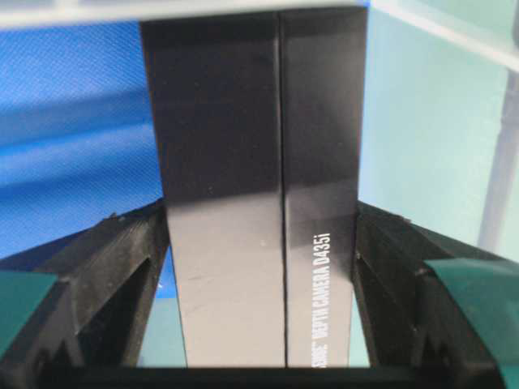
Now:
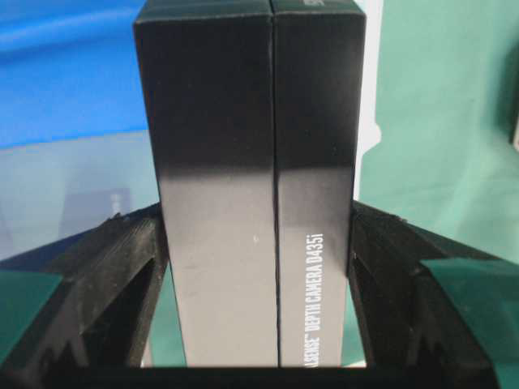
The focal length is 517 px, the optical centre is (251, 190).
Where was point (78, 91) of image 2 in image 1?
hidden
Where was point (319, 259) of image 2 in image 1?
moved
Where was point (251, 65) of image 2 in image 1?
moved
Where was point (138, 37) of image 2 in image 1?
moved
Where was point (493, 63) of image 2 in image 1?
out of view
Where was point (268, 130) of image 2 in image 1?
moved
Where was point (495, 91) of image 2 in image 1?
out of view
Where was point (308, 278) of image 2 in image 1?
moved
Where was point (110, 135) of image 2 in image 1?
hidden
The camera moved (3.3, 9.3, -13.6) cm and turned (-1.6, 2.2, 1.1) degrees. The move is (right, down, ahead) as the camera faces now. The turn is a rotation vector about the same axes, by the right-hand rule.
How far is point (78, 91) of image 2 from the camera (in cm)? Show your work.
Match in image 1: hidden, so can't triangulate
Depth ≈ 36.5 cm
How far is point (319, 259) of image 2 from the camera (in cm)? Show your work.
Match in image 1: it moved, so can't triangulate
Depth ≈ 15.0 cm
